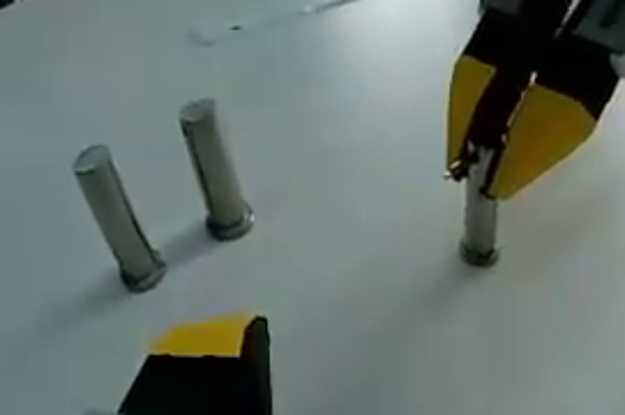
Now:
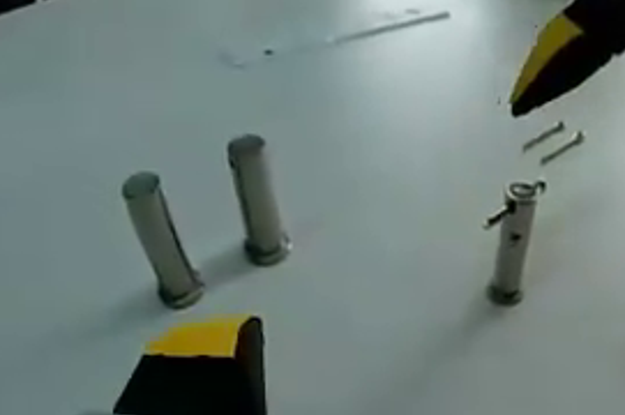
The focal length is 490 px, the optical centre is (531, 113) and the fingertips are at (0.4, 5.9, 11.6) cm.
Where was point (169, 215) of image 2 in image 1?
[124, 192]
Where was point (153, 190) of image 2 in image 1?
[106, 166]
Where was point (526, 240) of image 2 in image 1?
[496, 197]
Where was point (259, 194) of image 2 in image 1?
[217, 166]
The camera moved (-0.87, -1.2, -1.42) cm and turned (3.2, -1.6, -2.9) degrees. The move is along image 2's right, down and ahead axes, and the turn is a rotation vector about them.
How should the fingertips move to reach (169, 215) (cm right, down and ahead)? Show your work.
In image 1: (124, 192)
Lens distortion: too large to triangulate
Depth by eye ≈ 16.8 cm
Right of the camera ≈ -15.8 cm
Down from the camera ≈ 4.4 cm
Offset = (right, down, depth) − fingertips = (-15.8, 4.4, 16.8) − (0.4, 5.9, 11.6) = (-16.2, -1.5, 5.2) cm
Is that point where the fingertips would close? no
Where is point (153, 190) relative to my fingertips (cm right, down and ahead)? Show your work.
In image 1: (106, 166)
Lens distortion: too large to triangulate
Depth by eye ≈ 15.7 cm
Right of the camera ≈ -15.7 cm
Down from the camera ≈ 3.2 cm
Offset = (right, down, depth) − fingertips = (-15.7, 3.2, 15.7) − (0.4, 5.9, 11.6) = (-16.1, -2.7, 4.1) cm
Is that point where the fingertips would close? no
